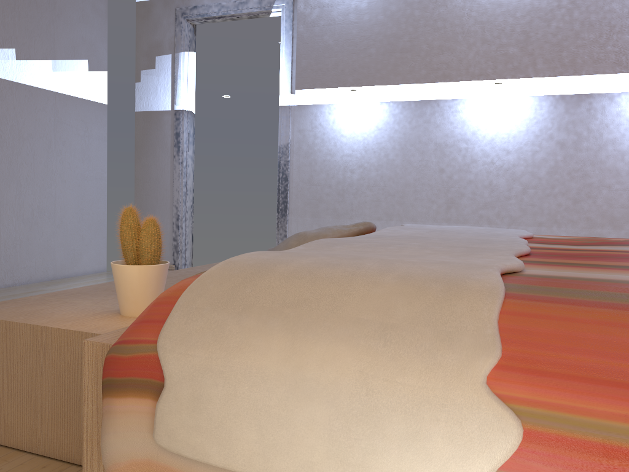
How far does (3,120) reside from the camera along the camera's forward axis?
11.2 ft

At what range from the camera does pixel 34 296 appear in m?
1.58

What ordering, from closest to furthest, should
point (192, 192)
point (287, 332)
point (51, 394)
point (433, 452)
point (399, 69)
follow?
1. point (433, 452)
2. point (287, 332)
3. point (51, 394)
4. point (399, 69)
5. point (192, 192)

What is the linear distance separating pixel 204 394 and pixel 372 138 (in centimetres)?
326

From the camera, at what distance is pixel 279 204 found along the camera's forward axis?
4122 millimetres

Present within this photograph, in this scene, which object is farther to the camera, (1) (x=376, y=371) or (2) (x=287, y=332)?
(2) (x=287, y=332)

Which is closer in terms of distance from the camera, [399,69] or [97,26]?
[399,69]

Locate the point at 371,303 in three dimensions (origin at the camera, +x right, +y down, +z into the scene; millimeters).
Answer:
(80, 95, 767)

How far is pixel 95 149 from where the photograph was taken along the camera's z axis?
4149mm

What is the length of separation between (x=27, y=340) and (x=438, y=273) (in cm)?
97

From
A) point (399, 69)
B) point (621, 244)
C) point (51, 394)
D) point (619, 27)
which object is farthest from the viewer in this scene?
point (399, 69)

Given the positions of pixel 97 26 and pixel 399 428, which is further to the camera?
pixel 97 26

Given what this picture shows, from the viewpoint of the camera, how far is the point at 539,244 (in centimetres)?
166

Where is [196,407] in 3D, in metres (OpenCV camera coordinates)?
(-0.17, 0.24, 0.76)

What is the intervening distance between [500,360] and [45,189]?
3731 millimetres

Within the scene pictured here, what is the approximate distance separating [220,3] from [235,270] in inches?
152

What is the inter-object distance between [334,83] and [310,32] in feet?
1.31

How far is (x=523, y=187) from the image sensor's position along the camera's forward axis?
3501 mm

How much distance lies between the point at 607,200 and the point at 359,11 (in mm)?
1975

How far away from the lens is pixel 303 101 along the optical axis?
4.02 meters

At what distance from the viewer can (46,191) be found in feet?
12.3

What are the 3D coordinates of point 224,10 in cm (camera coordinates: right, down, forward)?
(-69, -174, 420)

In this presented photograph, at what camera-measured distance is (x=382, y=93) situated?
380cm
